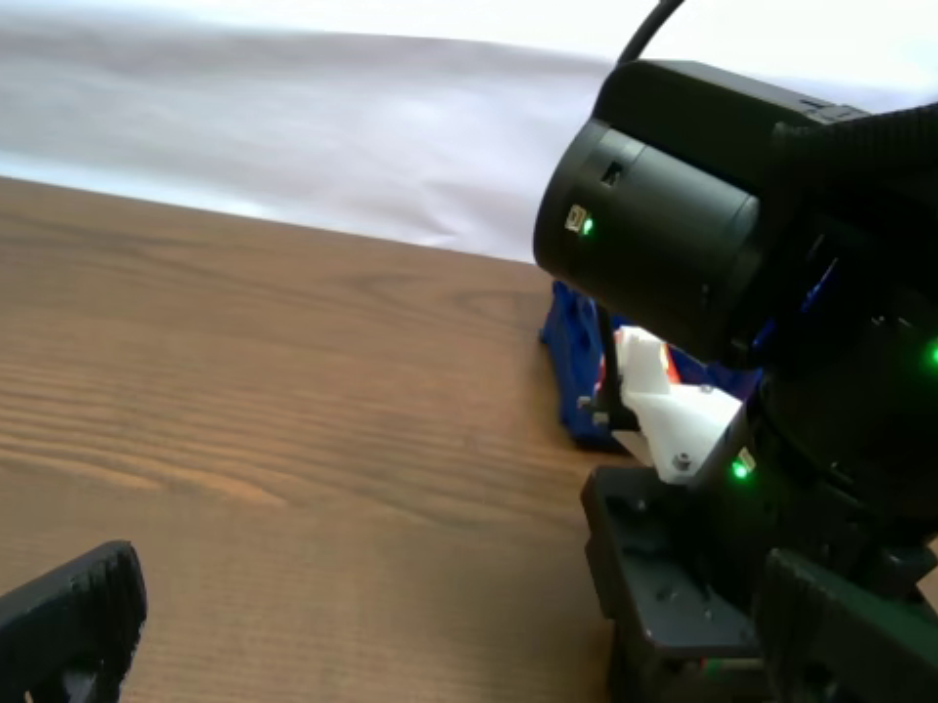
From the wrist camera view, how far is the blue tray at (569, 352) from the fingertips? Use inches. ~13 inches.
